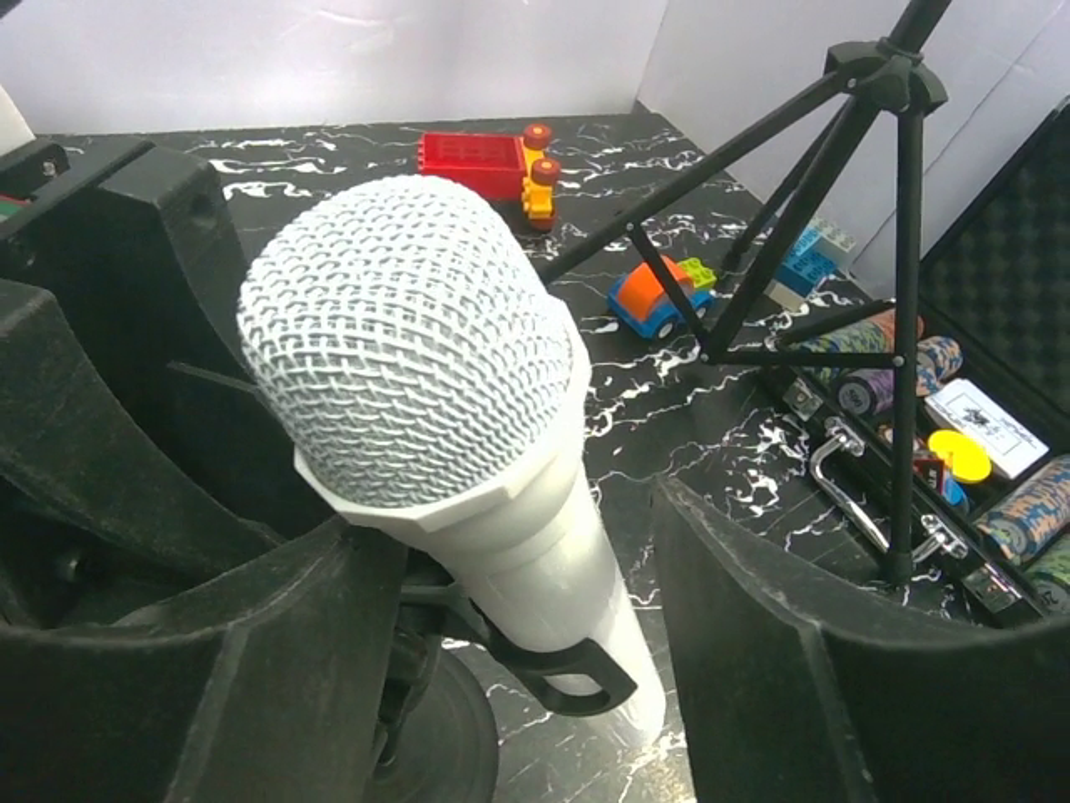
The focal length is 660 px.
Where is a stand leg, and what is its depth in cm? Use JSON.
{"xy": [908, 191], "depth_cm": 37.9}
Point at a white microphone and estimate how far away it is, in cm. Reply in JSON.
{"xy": [422, 368], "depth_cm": 8.1}
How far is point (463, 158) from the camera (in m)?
0.629
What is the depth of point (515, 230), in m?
0.624
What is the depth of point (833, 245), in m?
0.690
